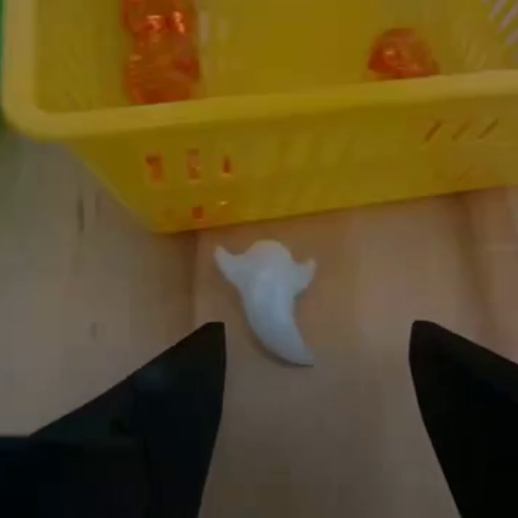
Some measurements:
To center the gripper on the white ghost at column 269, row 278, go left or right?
left
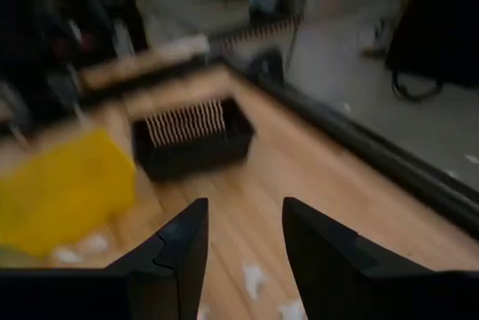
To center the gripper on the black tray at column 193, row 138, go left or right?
left
